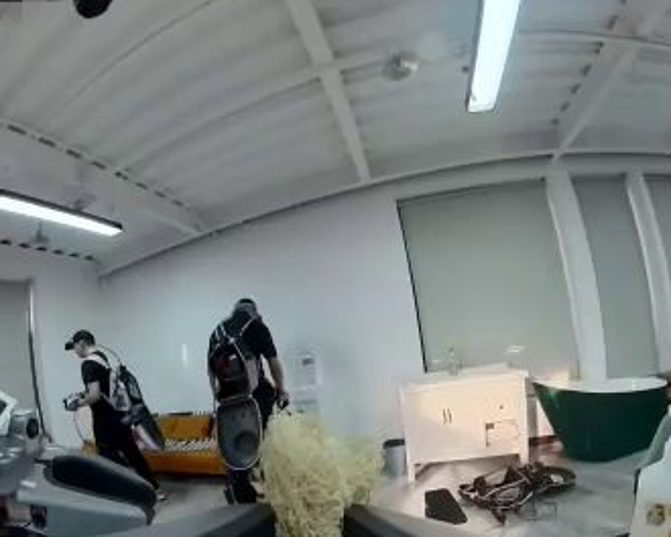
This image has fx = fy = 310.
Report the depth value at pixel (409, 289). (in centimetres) around 284.8 centimetres
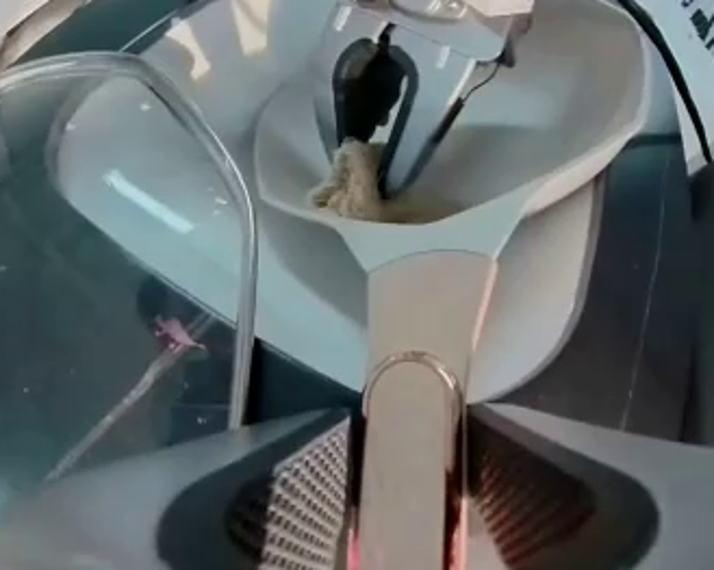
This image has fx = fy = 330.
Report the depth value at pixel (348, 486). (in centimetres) around 10.1 centimetres
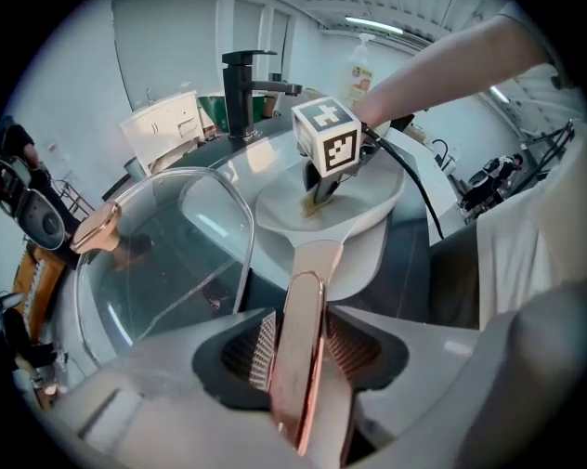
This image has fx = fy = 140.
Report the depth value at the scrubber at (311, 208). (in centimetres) around 30.6 centimetres
